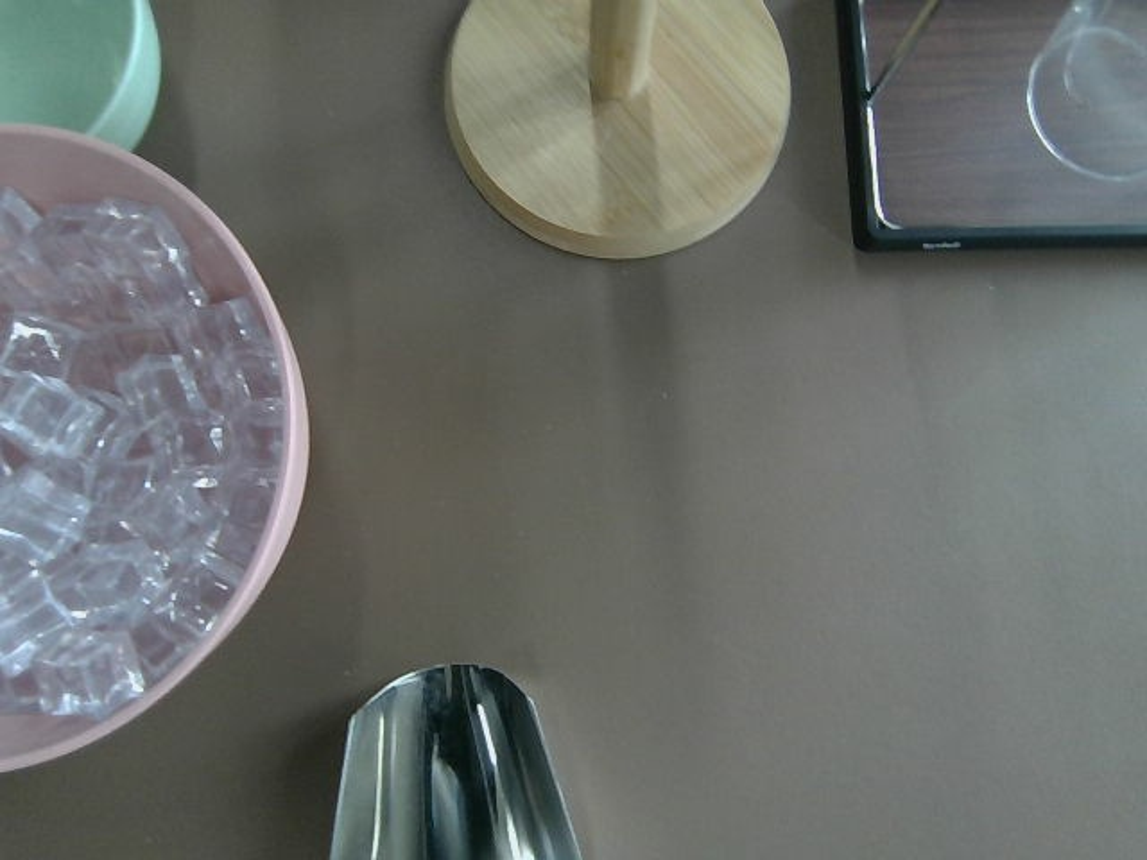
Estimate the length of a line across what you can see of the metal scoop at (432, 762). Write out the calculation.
True size ≈ 7.6 cm
Edge pixels: (344, 762), (549, 762)
Size in the image = 549 − 344 = 205 px
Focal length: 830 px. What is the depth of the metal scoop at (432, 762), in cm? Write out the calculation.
Distance from the camera = focal length × true size ÷ size in the image = 830 × 7.6 ÷ 205 = 30.8 cm
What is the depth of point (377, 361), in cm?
35.6
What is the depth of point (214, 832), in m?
0.328
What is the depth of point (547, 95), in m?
0.363
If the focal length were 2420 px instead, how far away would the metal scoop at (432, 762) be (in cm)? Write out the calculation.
Distance from the camera = focal length × true size ÷ size in the image = 2420 × 7.6 ÷ 205 = 89.7 cm
